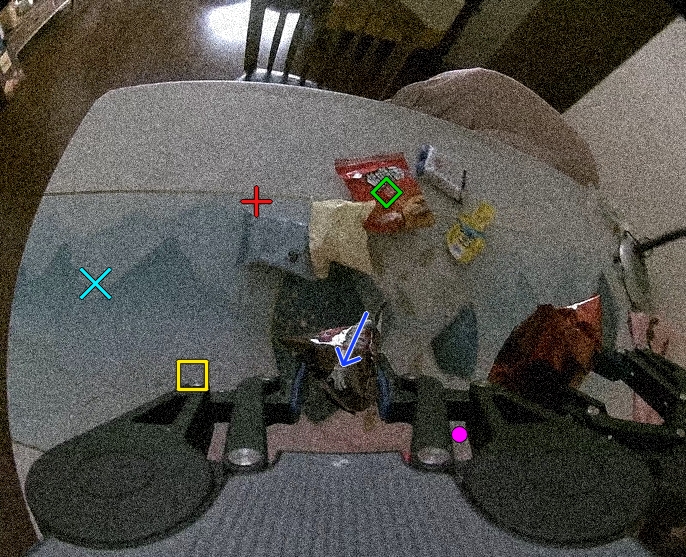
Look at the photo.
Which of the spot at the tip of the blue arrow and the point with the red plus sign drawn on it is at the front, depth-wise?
spot at the tip of the blue arrow
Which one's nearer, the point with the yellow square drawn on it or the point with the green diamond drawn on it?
point with the yellow square drawn on it
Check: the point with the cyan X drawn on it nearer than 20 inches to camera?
Yes
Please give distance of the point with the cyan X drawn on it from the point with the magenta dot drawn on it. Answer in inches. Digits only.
16
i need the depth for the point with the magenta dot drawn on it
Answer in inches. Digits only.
12
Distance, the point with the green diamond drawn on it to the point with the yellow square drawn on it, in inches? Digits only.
10
